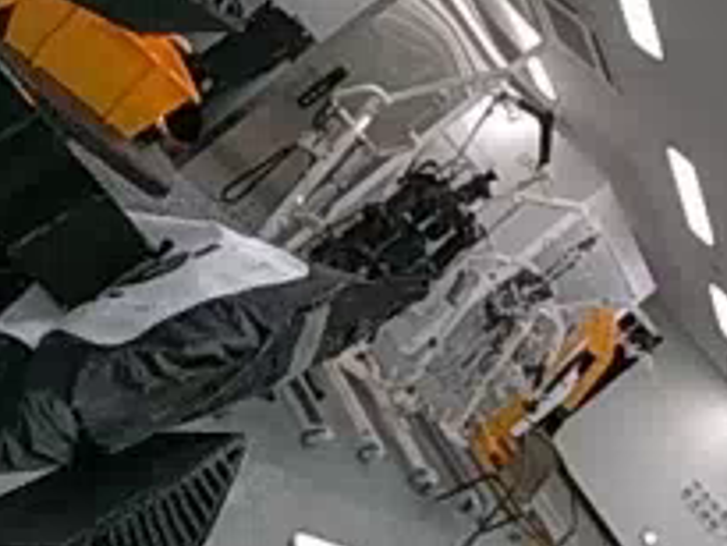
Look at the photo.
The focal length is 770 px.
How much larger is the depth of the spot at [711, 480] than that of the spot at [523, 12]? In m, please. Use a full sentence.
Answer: The depth of the spot at [711, 480] exceeds that of the spot at [523, 12] by 1.57 m.
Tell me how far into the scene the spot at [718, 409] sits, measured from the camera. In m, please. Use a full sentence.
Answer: The depth at the spot at [718, 409] is 7.48 m.
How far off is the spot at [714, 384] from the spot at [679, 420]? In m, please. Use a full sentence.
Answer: The Euclidean distance from the spot at [679, 420] to the spot at [714, 384] measures 0.53 m.
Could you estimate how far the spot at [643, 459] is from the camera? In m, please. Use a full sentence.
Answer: Relative to the camera, the spot at [643, 459] sits at a depth of 7.50 m.
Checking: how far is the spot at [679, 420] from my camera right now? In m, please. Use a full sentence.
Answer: The photo places the spot at [679, 420] at a depth of 7.54 m.
